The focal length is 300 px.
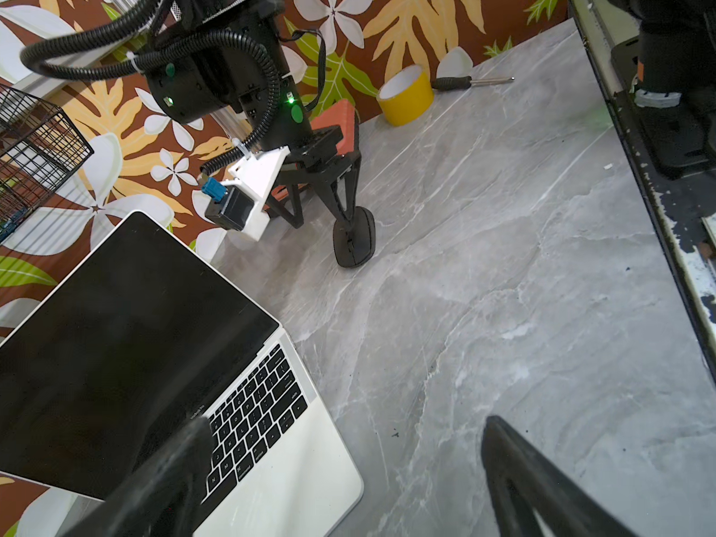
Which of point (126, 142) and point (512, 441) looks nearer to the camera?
point (512, 441)

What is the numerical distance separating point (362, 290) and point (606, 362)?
22.7 centimetres

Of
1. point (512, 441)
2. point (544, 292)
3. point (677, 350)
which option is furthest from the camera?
point (544, 292)

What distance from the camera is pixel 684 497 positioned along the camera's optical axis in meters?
0.16

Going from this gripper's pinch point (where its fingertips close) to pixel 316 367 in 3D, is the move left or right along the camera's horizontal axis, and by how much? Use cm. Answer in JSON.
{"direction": "left", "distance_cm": 4.3}

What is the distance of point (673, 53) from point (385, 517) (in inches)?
16.15

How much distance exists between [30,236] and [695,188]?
0.82 metres

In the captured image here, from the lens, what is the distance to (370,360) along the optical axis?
305mm

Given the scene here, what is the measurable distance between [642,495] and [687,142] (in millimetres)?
250

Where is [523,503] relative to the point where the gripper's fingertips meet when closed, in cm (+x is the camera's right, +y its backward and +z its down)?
(4.7, 1.6, 0.6)

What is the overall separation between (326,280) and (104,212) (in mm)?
473

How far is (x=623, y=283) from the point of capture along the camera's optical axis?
230mm

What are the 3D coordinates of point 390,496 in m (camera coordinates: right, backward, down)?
(0.024, -0.230, 0.161)

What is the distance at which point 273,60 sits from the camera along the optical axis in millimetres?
259

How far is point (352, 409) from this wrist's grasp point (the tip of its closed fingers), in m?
0.20

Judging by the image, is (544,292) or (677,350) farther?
(544,292)

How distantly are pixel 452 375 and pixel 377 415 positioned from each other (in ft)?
0.24

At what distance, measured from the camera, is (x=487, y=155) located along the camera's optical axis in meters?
0.38

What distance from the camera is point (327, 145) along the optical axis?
11.68 inches

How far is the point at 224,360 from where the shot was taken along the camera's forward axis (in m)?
0.38

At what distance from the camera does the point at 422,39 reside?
56.5 centimetres

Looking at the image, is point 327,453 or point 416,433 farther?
point 327,453

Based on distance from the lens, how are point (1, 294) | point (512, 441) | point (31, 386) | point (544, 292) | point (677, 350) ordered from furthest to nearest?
point (1, 294) → point (31, 386) → point (544, 292) → point (677, 350) → point (512, 441)

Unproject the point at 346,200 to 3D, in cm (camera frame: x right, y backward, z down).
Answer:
(-1.4, -34.0, -7.2)

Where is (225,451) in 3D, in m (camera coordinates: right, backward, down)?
(-0.147, -0.327, 0.189)

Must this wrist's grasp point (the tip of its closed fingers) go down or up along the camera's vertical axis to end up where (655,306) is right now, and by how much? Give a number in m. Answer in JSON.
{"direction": "up", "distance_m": 0.026}

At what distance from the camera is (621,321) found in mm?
218
